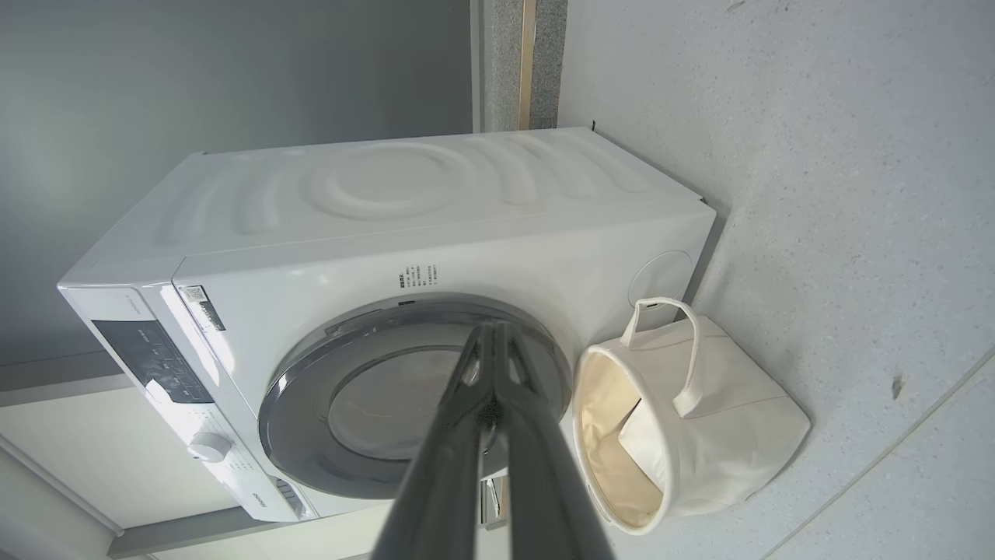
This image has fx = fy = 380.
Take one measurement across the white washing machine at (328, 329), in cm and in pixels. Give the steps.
Real size ≈ 81.9 cm
Opposite edges: (193, 456), (541, 130)
Apparent size = √((541 − 193)² + (456 − 130)²) = 477 px
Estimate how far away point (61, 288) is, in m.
0.365
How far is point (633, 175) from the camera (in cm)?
62.8
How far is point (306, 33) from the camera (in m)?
0.990
